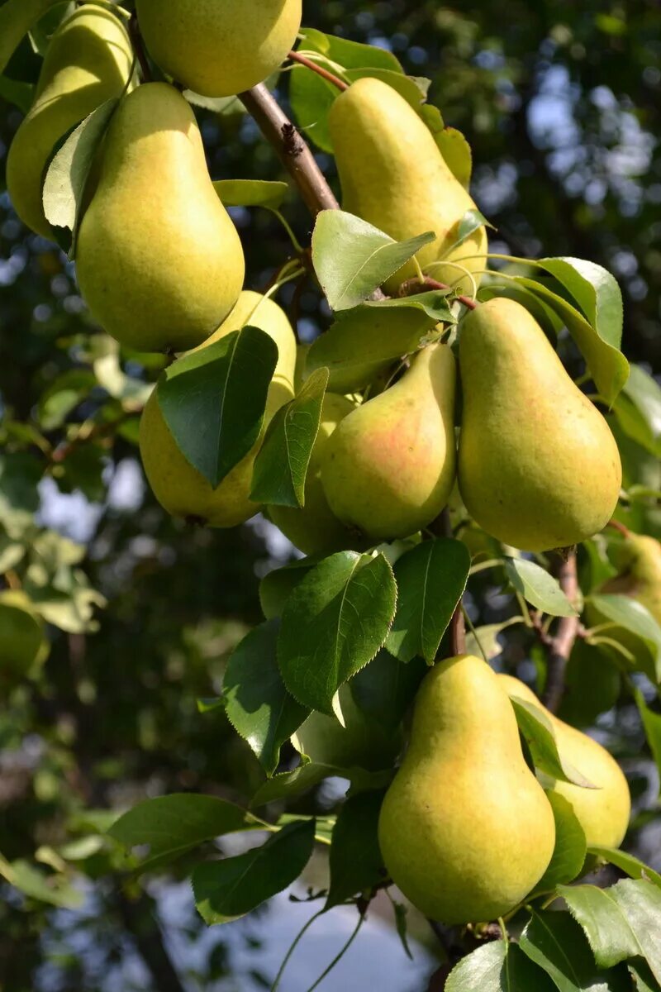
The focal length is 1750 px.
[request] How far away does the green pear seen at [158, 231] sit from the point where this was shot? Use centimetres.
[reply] ~64.9 centimetres.
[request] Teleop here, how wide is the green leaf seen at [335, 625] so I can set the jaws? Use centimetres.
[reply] ~3.9 centimetres.
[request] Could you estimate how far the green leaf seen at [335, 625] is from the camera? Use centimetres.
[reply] ~66.5 centimetres.
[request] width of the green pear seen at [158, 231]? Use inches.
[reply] ~2.3 inches.
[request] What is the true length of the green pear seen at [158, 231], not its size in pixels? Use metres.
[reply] ~0.101 metres.
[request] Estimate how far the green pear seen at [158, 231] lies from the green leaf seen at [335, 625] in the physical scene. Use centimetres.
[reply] ~16.2 centimetres.
